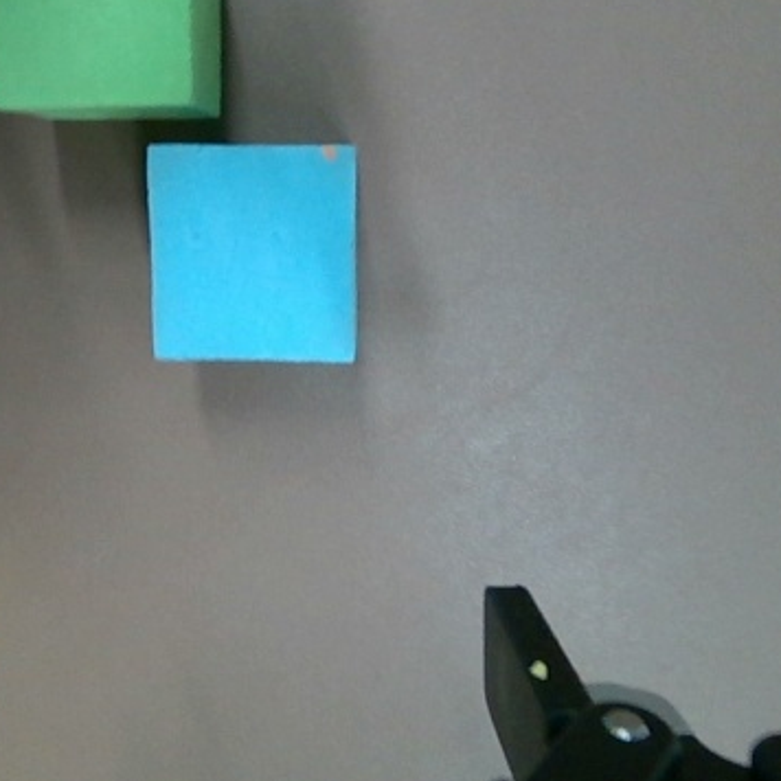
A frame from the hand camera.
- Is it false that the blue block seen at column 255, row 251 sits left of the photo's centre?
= no
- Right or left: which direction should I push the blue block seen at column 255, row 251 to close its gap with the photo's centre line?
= right
